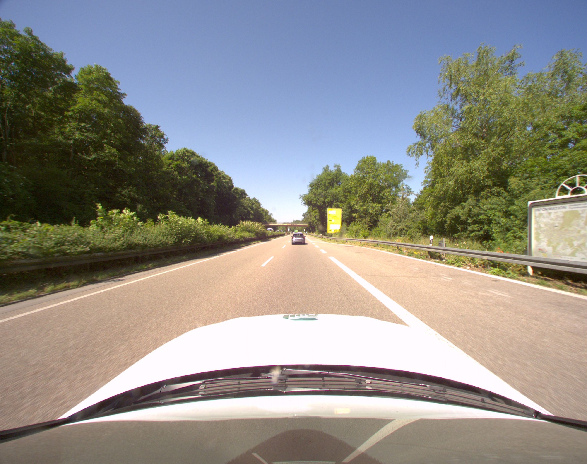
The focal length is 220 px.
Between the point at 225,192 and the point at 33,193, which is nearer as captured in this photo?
the point at 33,193

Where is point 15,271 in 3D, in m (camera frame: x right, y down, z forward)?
(-7.02, 1.00, 5.46)

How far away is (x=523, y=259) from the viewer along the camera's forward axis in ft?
23.4

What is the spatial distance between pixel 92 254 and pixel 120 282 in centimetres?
167

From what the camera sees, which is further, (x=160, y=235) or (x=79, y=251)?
(x=160, y=235)

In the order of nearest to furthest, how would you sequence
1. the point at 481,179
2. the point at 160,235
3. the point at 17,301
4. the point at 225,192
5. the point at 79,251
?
the point at 17,301, the point at 79,251, the point at 160,235, the point at 481,179, the point at 225,192

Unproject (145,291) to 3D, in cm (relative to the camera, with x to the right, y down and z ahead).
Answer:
(-404, 159, 583)

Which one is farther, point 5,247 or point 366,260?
point 366,260

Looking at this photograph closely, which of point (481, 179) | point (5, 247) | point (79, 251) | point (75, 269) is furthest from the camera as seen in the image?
point (481, 179)

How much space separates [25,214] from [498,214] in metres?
34.0

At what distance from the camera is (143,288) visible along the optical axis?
20.2 feet

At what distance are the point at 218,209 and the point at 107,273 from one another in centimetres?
7601

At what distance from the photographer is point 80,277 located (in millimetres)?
6830

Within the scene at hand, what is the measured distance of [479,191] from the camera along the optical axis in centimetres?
1278

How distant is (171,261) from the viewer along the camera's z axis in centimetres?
1108

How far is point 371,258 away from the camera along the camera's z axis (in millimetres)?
12514

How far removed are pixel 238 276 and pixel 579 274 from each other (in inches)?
400

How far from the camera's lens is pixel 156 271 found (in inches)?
349

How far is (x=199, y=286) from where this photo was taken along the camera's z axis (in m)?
6.32

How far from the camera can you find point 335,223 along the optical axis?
155 feet

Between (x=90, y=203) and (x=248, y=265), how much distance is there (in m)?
26.7

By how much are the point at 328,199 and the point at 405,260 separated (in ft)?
124

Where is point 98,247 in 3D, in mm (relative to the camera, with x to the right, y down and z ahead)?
(-6774, 575, 7490)
